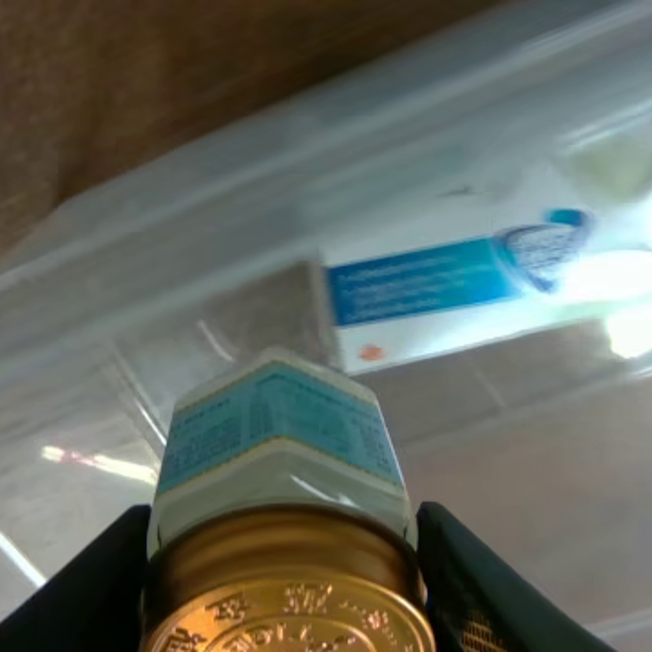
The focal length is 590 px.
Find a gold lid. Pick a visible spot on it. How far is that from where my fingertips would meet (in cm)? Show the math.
Where the fingertips would meet: at (287, 535), depth ≈ 9.5 cm
Gold lid: at (287, 578), depth ≈ 6.7 cm
Ahead = object depth − fingertip depth = 6.7 − 9.5 = -2.8 cm
Right of the fingertips ≈ 0.0 cm
Down from the fingertips ≈ -0.5 cm
Distance = √(ahead² + right² + down²) = √((-2.8)² + 0.0² + (-0.5)²) = 2.8 cm
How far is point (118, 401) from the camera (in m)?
0.18
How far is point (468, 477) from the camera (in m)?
0.20
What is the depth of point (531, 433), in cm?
19.1
